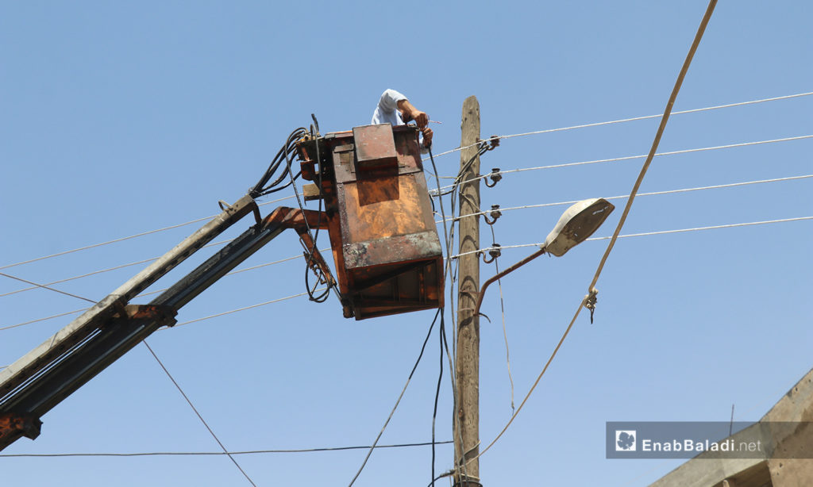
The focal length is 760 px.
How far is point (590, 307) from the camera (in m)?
6.219
